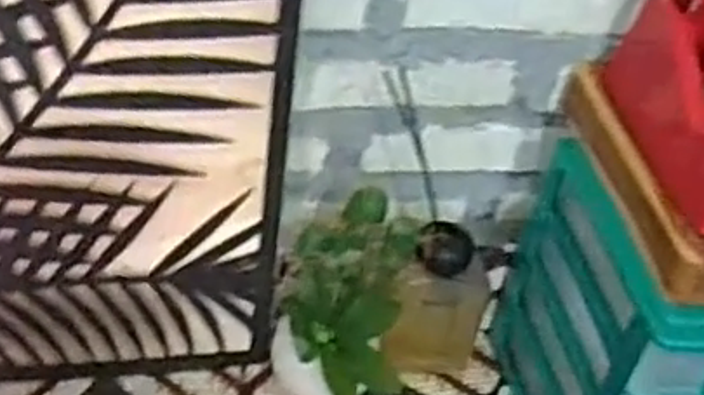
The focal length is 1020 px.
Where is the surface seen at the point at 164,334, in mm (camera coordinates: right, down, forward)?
(-143, 104, 770)

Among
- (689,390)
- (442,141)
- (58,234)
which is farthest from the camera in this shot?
(442,141)

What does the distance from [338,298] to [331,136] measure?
0.120 meters

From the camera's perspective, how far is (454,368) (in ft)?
2.715

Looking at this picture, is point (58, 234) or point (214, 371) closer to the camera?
point (58, 234)

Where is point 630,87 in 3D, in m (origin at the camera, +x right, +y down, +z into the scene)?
(0.186, -0.074, 0.701)

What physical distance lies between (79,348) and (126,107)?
0.205 metres

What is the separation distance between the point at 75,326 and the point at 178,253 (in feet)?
0.315

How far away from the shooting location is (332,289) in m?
0.732

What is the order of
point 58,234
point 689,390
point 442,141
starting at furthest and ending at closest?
point 442,141, point 58,234, point 689,390

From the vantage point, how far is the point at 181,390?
2.536 feet

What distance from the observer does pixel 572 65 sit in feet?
2.431

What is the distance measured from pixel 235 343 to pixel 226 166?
6.66 inches

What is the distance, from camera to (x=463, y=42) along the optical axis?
2.356 feet

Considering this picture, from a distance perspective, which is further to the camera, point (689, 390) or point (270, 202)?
point (270, 202)

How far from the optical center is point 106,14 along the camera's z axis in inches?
24.00

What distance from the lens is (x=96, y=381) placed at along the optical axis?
2.523 ft

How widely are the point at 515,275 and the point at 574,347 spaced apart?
4.14 inches

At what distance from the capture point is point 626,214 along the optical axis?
0.657 meters

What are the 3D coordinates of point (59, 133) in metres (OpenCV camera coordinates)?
(-0.191, -0.042, 0.653)

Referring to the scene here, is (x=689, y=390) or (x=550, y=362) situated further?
(x=550, y=362)

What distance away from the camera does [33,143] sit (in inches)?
25.72

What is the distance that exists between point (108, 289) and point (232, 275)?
0.298 feet
